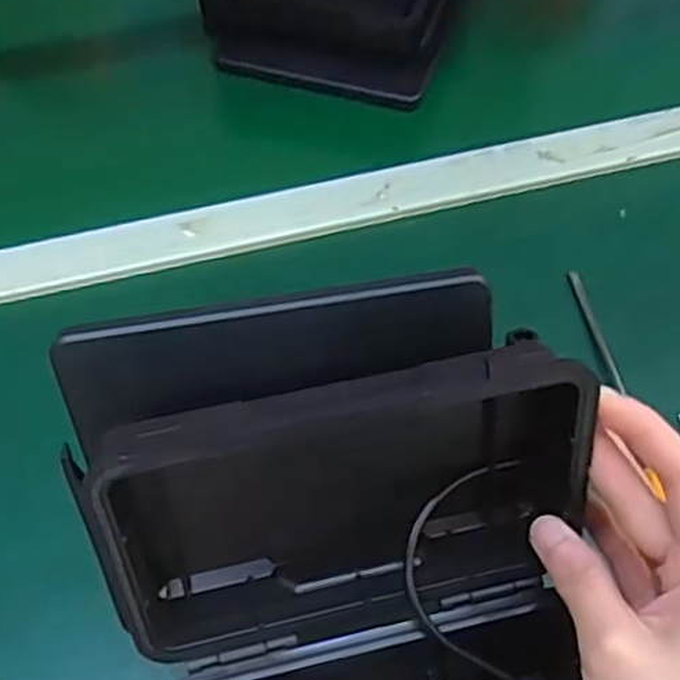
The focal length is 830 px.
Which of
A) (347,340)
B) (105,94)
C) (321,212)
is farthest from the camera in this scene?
(105,94)

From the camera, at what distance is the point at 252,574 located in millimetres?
331

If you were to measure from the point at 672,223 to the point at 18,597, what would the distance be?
453 mm

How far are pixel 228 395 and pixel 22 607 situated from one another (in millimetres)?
196

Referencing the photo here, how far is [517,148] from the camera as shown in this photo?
0.606 m

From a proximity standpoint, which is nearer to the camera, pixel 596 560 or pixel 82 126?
pixel 596 560

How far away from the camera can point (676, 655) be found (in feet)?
0.888

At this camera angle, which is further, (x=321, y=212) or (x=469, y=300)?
(x=321, y=212)

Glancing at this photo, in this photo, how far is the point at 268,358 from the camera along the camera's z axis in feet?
1.102

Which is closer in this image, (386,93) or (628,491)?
(628,491)

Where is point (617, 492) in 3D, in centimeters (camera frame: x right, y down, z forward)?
(10.2, 5.7, 30.2)

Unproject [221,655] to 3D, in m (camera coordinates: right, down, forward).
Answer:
(-0.046, 0.122, 0.310)

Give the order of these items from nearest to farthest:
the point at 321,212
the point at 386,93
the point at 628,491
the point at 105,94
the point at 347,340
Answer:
the point at 628,491
the point at 347,340
the point at 321,212
the point at 386,93
the point at 105,94

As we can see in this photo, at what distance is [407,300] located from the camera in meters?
0.332

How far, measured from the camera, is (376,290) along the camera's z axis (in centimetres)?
33.2

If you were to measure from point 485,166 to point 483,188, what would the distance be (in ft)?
0.064

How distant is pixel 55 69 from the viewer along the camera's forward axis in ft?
3.607

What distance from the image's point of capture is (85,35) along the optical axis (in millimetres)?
1097

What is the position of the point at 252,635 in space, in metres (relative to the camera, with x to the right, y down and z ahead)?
(-0.034, 0.115, 0.314)

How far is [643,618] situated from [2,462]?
14.96 inches

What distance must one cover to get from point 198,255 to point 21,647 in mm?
265

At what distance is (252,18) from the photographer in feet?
2.100

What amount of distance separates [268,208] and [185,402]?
26.8 cm
